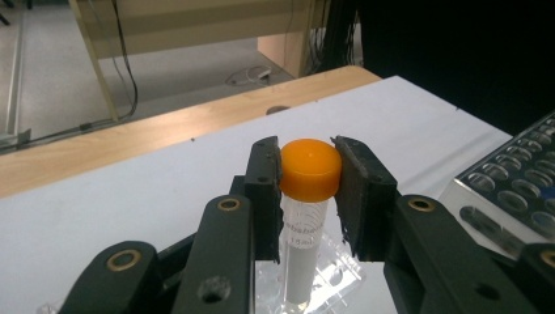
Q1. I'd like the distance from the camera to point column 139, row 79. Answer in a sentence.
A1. Its depth is about 72.3 inches.

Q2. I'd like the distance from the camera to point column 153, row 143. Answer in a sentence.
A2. Its depth is about 14.7 inches.

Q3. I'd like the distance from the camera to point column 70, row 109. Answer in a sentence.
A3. Its depth is about 60.3 inches.

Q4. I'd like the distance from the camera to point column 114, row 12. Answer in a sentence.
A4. Its depth is about 46.4 inches.

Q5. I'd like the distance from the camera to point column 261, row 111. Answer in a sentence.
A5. Its depth is about 17.6 inches.

